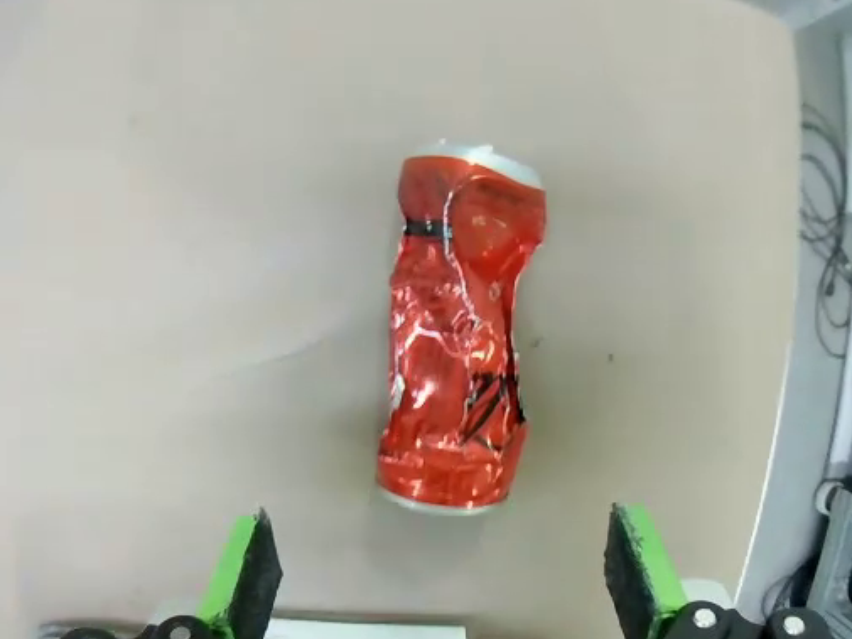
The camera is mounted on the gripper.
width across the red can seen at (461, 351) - 4.4 centimeters
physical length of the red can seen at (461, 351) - 12.3 centimeters
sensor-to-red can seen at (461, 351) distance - 20.4 centimeters
